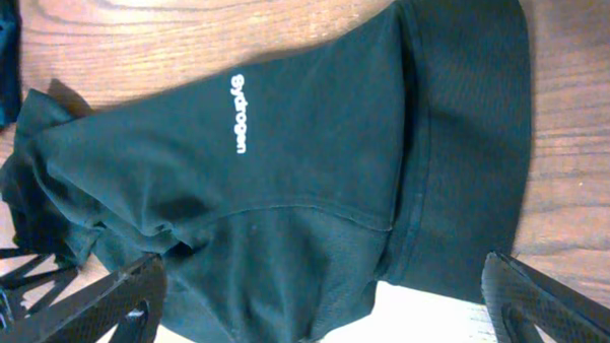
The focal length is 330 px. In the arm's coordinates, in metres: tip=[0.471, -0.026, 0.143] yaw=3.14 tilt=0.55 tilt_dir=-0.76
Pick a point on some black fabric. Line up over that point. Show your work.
Black fabric: pixel (312, 175)
Going straight down, the gripper lands at: (406, 201)
Error right in the picture ≈ -0.068 m
Error up in the picture ≈ 0.015 m
Picture right, in the arm's axes = (cos(yaw), sin(yaw)) = (cos(3.14), sin(3.14)) = (-1.000, 0.002)
Picture up, in the arm's axes = (-sin(yaw), cos(yaw)) = (-0.002, -1.000)
Move = error right · picture right + error up · picture up = -0.068 · (-1.000, 0.002) + 0.015 · (-0.002, -1.000) = (0.068, -0.015) m
Goal = tip + move = (0.471, -0.026) + (0.068, -0.015) = (0.539, -0.041) m
Length of the move = √(0.068² + (-0.015)²) = 0.070 m
Lined up before moving (within 0.02 m)? 0.070 ≥ 0.02, so no
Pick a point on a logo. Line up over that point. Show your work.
Logo: pixel (238, 79)
Going straight down, the gripper lands at: (406, 201)
Error right in the picture ≈ -0.138 m
Error up in the picture ≈ 0.090 m
Picture right, in the arm's axes = (cos(yaw), sin(yaw)) = (cos(3.14), sin(3.14)) = (-1.000, 0.002)
Picture up, in the arm's axes = (-sin(yaw), cos(yaw)) = (-0.002, -1.000)
Move = error right · picture right + error up · picture up = -0.138 · (-1.000, 0.002) + 0.090 · (-0.002, -1.000) = (0.138, -0.090) m
Goal = tip + move = (0.471, -0.026) + (0.138, -0.090) = (0.609, -0.116) m
Length of the move = √(0.138² + (-0.090)²) = 0.165 m
Lined up before moving (within 0.02 m)? 0.165 ≥ 0.02, so no
